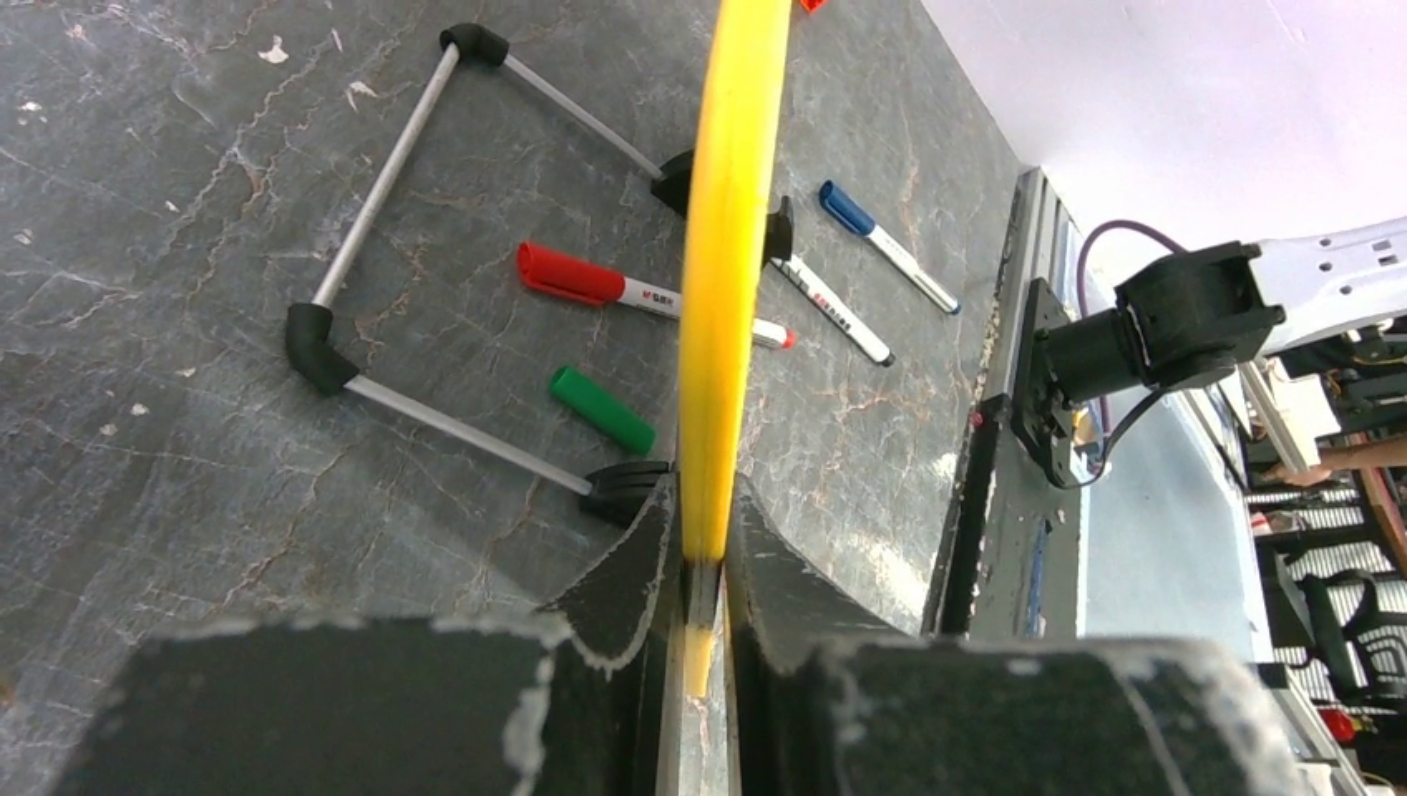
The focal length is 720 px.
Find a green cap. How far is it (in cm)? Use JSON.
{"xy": [578, 390], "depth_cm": 24.7}
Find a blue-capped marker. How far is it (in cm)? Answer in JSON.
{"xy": [837, 203], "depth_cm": 41.7}
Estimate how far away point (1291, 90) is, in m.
0.648
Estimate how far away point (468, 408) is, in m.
0.225
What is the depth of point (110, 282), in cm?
17.0
